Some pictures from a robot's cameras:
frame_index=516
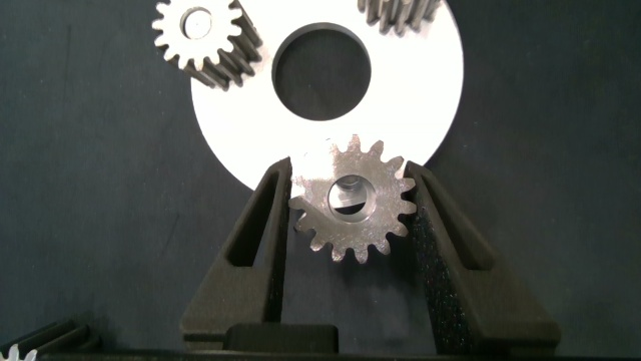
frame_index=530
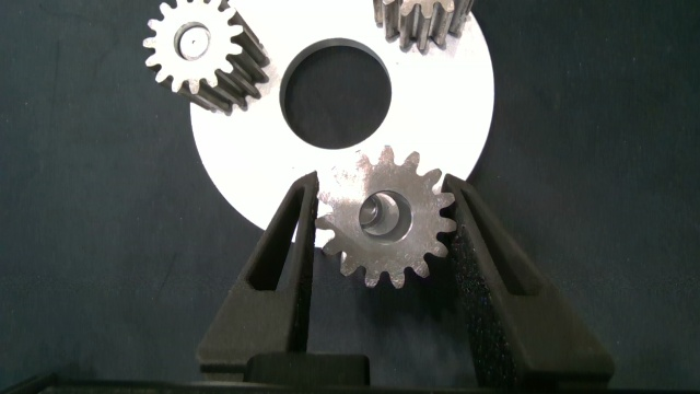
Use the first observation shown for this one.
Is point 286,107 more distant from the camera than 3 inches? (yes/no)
Yes
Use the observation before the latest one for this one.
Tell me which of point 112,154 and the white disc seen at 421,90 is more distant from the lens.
point 112,154
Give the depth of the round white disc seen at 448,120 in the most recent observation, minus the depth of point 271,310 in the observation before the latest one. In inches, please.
3.2
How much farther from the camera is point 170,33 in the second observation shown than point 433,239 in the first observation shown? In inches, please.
2.0
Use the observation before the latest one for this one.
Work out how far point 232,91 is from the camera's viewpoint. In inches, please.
6.6
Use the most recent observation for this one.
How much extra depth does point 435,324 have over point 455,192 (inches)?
2.1
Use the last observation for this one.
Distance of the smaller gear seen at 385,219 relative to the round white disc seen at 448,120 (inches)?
2.6
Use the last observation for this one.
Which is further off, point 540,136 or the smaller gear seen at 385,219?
point 540,136
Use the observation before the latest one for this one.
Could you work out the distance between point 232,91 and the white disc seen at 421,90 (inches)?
3.7
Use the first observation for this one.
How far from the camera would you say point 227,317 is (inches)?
2.6
